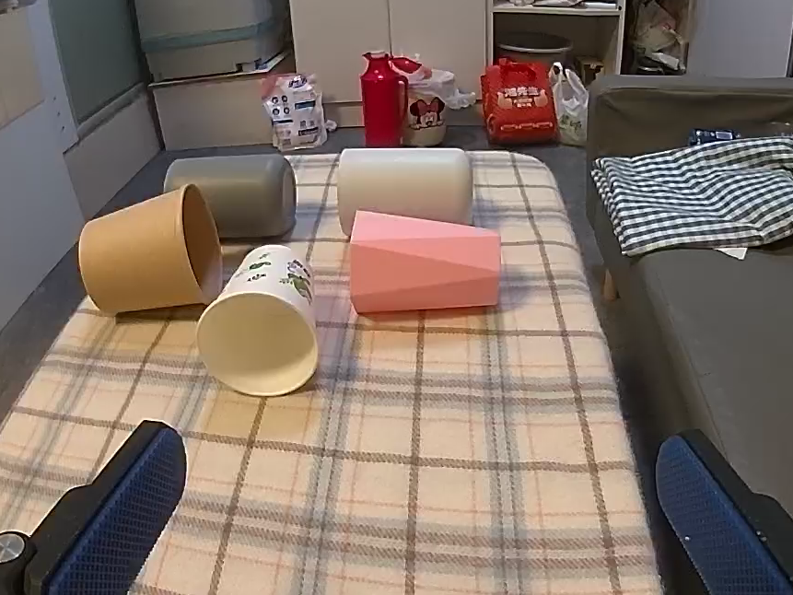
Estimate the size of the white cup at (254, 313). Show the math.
Real size ≈ 9.0 cm
Endpoints: (250, 253), (261, 396)
Size in the image = √((261 - 250)² + (396 - 253)²) = 143 px
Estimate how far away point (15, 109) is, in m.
1.20
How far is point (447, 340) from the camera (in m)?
0.37
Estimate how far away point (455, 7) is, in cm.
183.6
